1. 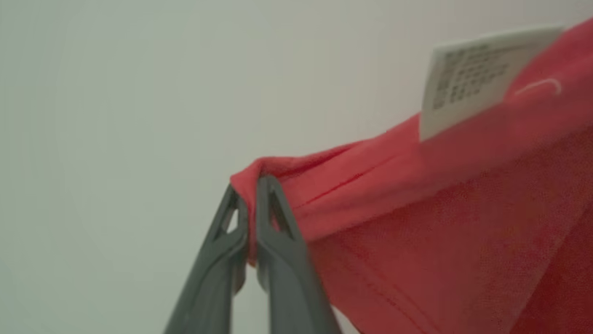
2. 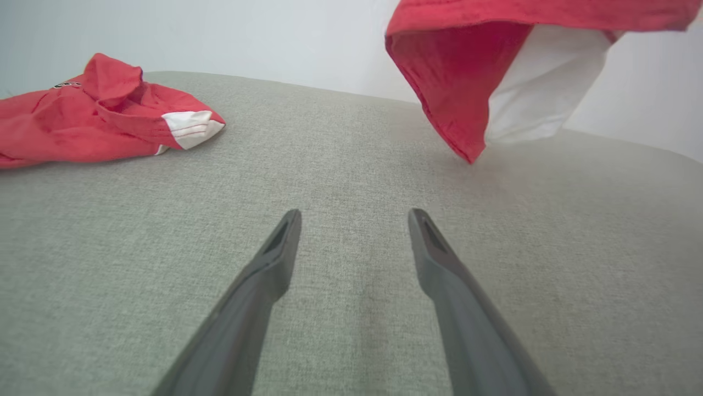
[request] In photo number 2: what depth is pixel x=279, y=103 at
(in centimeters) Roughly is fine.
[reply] approx. 32 cm
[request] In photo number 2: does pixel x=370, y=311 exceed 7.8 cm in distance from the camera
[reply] yes
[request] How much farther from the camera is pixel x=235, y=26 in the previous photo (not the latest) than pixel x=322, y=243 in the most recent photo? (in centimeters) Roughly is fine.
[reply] 12 cm
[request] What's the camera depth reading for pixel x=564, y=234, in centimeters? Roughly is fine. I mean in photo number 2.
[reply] approx. 21 cm
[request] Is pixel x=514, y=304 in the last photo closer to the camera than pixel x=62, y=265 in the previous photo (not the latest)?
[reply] yes
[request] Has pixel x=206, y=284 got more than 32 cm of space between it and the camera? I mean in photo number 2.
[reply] no
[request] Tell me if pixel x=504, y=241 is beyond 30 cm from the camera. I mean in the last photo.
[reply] no
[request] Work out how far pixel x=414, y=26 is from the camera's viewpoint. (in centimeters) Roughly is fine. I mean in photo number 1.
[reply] approx. 33 cm
